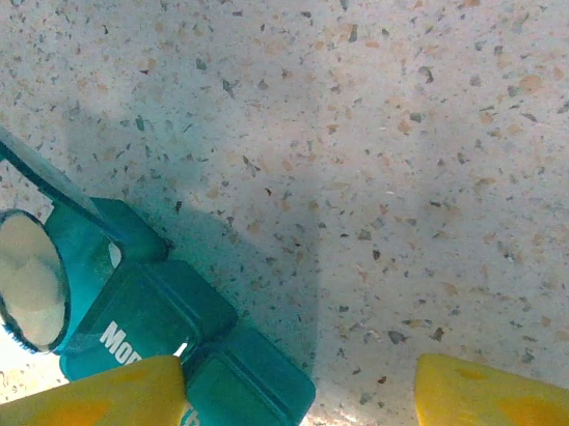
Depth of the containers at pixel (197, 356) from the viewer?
9.7 centimeters
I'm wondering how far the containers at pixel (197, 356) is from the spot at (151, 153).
6.4 centimeters
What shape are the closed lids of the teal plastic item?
Roughly square, with rounded corners
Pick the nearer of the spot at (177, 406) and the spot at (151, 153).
the spot at (177, 406)
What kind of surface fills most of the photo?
A pale, speckled surface
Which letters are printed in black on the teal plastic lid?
None; the lettering is white
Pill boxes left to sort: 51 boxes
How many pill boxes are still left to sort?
51 boxes
